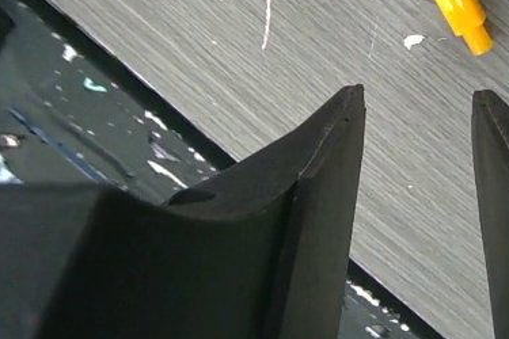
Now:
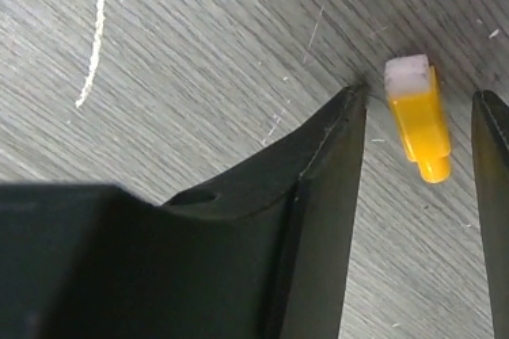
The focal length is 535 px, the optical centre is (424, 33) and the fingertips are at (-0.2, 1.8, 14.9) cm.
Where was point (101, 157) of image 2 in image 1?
[279, 89]
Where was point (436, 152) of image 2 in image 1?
[473, 22]
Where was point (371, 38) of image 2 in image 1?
out of view
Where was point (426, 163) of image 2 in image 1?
[468, 35]
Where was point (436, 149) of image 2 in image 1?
[472, 19]
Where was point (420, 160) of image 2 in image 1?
[462, 33]
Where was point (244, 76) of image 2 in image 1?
[348, 3]
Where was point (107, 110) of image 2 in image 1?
[278, 49]
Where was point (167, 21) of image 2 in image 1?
out of view
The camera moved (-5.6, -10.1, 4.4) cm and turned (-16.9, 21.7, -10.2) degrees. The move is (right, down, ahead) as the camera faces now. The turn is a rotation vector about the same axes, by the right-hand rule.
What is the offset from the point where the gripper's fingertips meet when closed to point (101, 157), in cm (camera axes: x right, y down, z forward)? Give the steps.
Same point in image 1: (279, 89)
Lens distortion: small
With the camera's turn undone = (279, 89) rotated by (16.9, -21.7, 10.2) degrees = (21, -131)
Shift in y = -131 - 157 = -288 px
Pixels from centre = -131 - 33 = -164 px
Depth = (focal length · move down - pixels from centre · move ahead) / shift = (535 · (-10.1) - (-164) · 4.4) / (-288) = (-5403.5 - (-721.6)) / (-288) = -4681.9 / (-288) = 16.3 cm
Right of the camera = (x - centre x) · depth / focal length = (101 - 424) · 16.3 / 535 = -9.8 cm
Down from the camera = (y - centre y) · depth / focal length = (157 - 33) · 16.3 / 535 = 3.8 cm
Offset = (right, down, depth) - fingertips = (-9.8, 3.8, 16.3) - (-0.2, 1.8, 14.9) = (-9.6, 2.0, 1.4) cm
If I closed now, would that point be between the fingertips? no
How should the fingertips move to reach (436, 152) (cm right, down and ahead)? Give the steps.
Same point in image 1: (473, 22)
Lens distortion: small
With the camera's turn undone = (473, 22) rotated by (16.9, -21.7, 10.2) degrees = (279, -156)
Shift in y = -156 - 152 = -308 px
Pixels from centre = -156 - 33 = -189 px
Depth = (focal length · move down - pixels from centre · move ahead) / shift = (535 · (-10.1) - (-189) · 4.4) / (-308) = (-5403.5 - (-831.6)) / (-308) = -4571.9 / (-308) = 14.8 cm
Right of the camera = (x - centre x) · depth / focal length = (436 - 424) · 14.8 / 535 = 0.3 cm
Down from the camera = (y - centre y) · depth / focal length = (152 - 33) · 14.8 / 535 = 3.3 cm
Offset = (right, down, depth) - fingertips = (0.3, 3.3, 14.8) - (-0.2, 1.8, 14.9) = (0.5, 1.5, -0.1) cm
If I closed now, would that point be between the fingertips? yes
